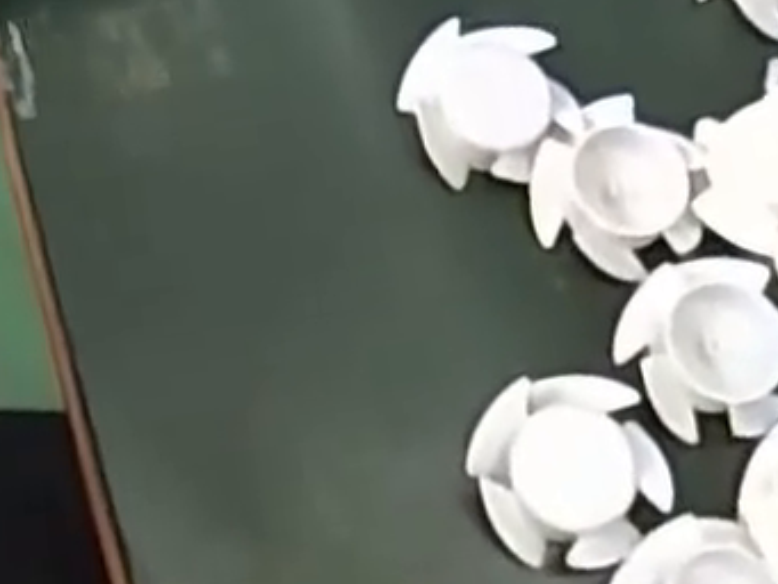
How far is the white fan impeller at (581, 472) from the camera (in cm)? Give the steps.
Endpoints: (464, 469), (670, 469)
Real span ~ 4.5 cm
Span in the image = 670 - 464 = 206 px
Focal length ~ 1540 px
Depth = focal length * real span / span in the image = 1540 * 4.5 / 206 = 33.6 cm
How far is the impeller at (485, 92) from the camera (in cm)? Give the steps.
Endpoints: (455, 16), (455, 190)
Real span ~ 4.1 cm
Span in the image = 190 - 16 = 174 px
Depth = focal length * real span / span in the image = 1540 * 4.1 / 174 = 36.3 cm
